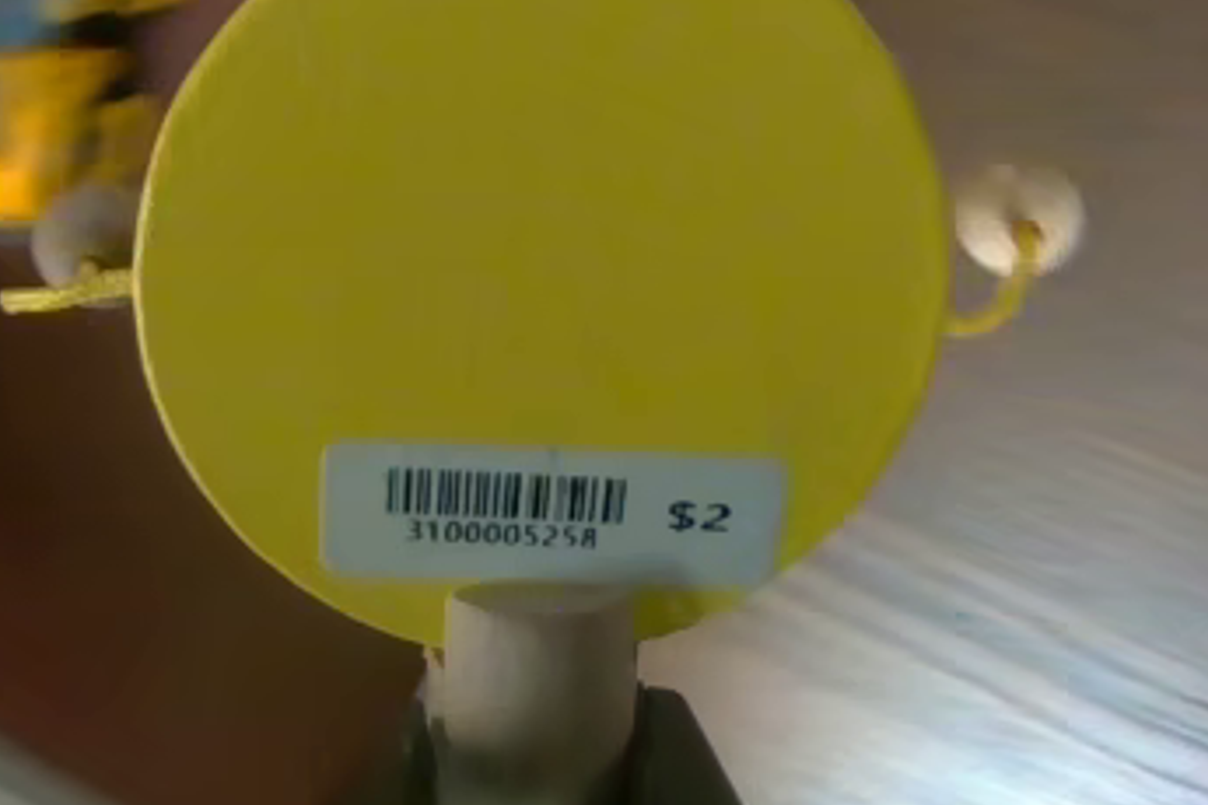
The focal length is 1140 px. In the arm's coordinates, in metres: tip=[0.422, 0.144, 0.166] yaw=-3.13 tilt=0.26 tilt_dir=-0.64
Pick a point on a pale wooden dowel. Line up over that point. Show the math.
Pale wooden dowel: pixel (533, 680)
Where the gripper would land: (495, 759)
Offset right in the picture ≈ 0.006 m
Offset up in the picture ≈ 0.020 m
Picture right, in the arm's axes = (cos(yaw), sin(yaw)) = (cos(-3.13), sin(-3.13)) = (-1.000, -0.012)
Picture up, in the arm's axes = (-sin(yaw), cos(yaw)) = (0.012, -1.000)
Move = offset right × picture right + offset up × picture up = 0.006 × (-1.000, -0.012) + 0.020 × (0.012, -1.000) = (-0.006, -0.020) m
Target = tip + move = (0.422, 0.144) + (-0.006, -0.020) = (0.416, 0.124) m
Length of the move = √((-0.006)² + (-0.020)²) = 0.021 m
Lined up already (within 0.02 m)? 0.021 ≥ 0.02, so no
